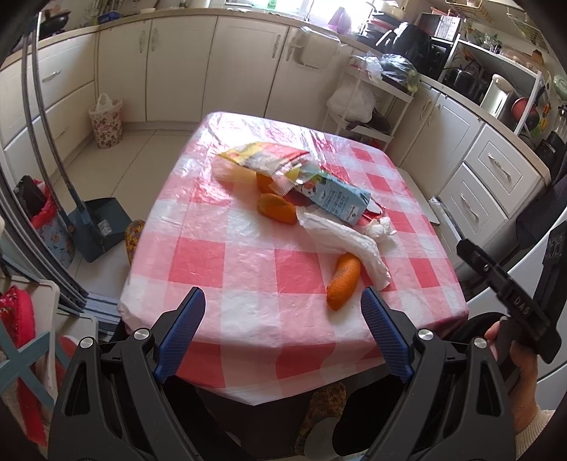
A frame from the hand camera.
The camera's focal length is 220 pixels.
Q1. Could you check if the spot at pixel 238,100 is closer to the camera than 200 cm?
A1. Yes.

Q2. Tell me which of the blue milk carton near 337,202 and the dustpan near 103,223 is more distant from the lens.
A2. dustpan

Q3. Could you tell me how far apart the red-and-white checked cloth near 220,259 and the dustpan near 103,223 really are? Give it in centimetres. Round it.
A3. 73

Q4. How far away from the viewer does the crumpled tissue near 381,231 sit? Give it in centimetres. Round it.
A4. 30

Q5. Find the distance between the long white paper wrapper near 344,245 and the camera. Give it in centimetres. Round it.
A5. 25

